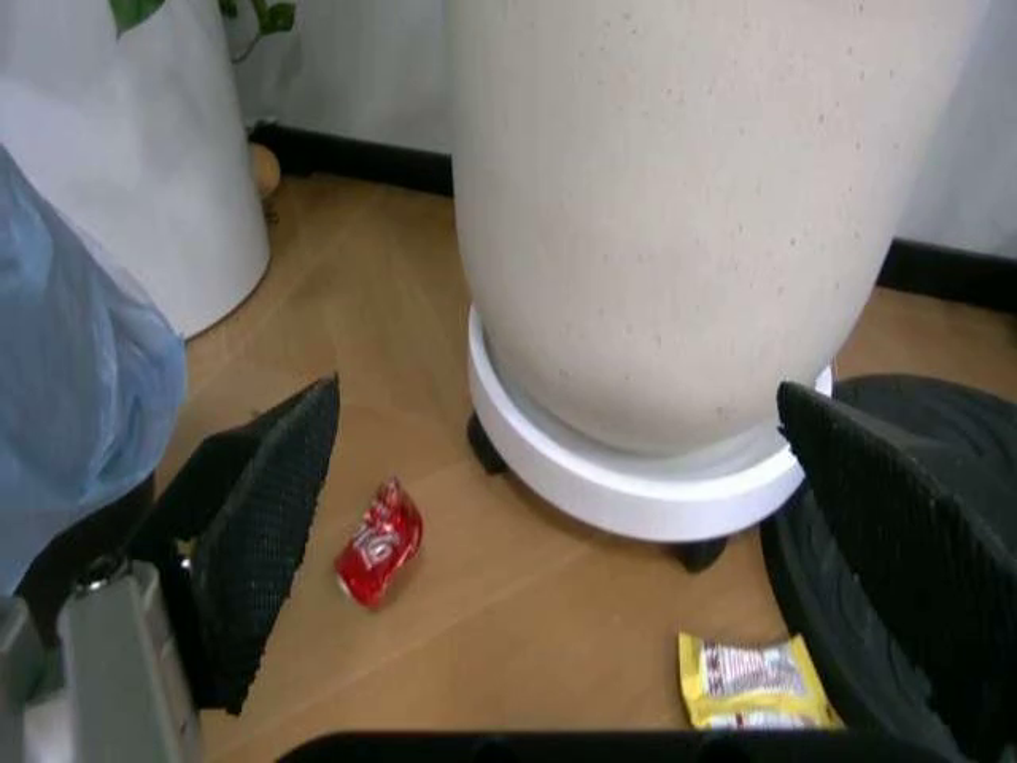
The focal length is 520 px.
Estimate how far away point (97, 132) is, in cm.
58.8
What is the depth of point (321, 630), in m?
0.496
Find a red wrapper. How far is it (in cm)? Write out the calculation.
Position in the image: (383, 544)
Opposite edges: (359, 529), (409, 560)
Size in pixels = sqrt((409 - 359)^2 + (560 - 529)^2) = 59 px
True size: about 5.5 cm
Distance = focal length * true size / size in pixels = 520 * 5.5 / 59 = 48.5 cm
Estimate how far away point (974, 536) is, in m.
0.071
